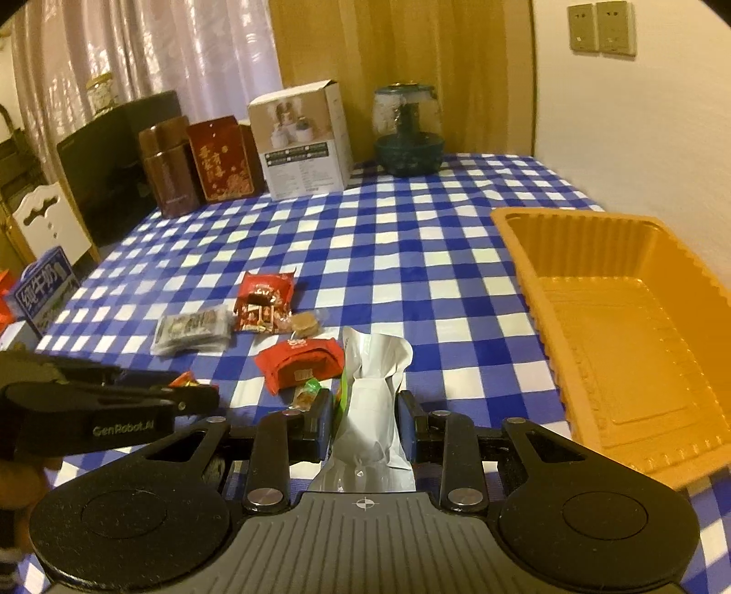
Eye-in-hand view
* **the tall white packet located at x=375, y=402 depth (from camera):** 13.1cm
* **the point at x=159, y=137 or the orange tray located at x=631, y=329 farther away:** the point at x=159, y=137
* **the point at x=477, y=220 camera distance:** 41.8cm
